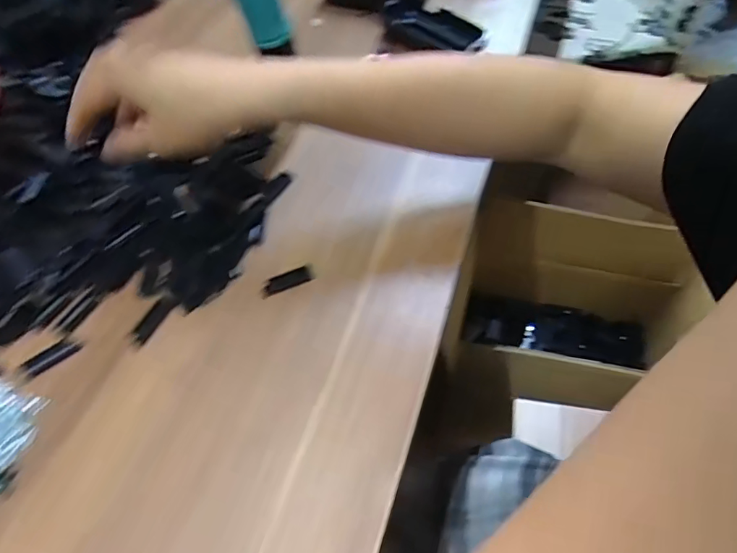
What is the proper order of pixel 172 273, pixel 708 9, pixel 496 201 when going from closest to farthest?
1. pixel 172 273
2. pixel 496 201
3. pixel 708 9

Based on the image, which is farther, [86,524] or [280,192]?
[280,192]

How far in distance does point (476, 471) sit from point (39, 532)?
1.142 feet

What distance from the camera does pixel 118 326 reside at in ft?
1.101

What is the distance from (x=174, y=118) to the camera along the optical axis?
10.86 inches

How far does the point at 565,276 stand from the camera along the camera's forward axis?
2.787 feet

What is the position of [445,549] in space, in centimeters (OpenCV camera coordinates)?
(6.8, 23.5, 41.5)

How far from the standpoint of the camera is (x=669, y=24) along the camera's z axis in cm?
99.7

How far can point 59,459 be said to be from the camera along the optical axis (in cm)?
29.5

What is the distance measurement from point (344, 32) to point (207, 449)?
434 millimetres

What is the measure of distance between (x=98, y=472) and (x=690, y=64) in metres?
1.350

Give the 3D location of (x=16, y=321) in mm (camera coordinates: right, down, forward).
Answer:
(-232, 30, 340)

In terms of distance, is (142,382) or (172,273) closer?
(142,382)

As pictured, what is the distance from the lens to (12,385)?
31.6 cm

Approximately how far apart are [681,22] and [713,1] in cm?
16.4

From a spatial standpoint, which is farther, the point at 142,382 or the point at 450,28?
the point at 450,28

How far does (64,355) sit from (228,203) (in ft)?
0.498

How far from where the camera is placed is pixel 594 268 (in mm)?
808

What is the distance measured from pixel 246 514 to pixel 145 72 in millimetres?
253

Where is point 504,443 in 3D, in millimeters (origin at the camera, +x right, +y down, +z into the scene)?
(164, 200, 571)

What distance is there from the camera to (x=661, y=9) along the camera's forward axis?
39.32 inches

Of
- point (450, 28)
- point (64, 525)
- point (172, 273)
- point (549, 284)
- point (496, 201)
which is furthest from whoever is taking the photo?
point (549, 284)

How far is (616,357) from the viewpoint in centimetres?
87.8
